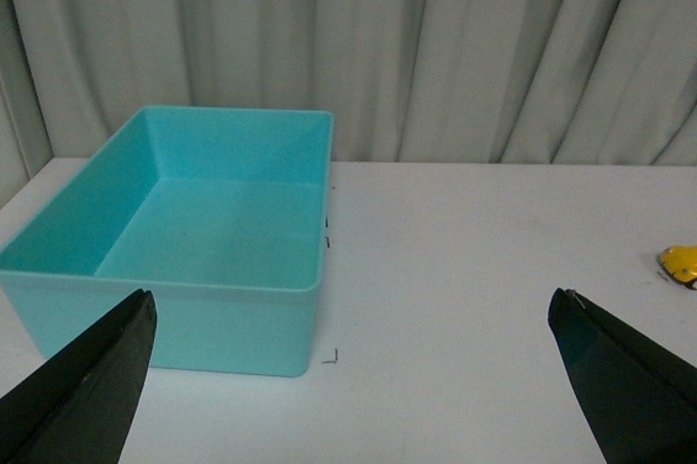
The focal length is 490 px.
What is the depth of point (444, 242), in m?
0.56
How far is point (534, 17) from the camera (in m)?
0.58
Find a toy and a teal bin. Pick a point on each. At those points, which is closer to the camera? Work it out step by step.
Toy: pixel (684, 265), depth ~ 48.7 cm
Teal bin: pixel (279, 332), depth ~ 35.6 cm
Depths: 35.6 < 48.7
Answer: teal bin
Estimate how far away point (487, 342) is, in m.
0.43
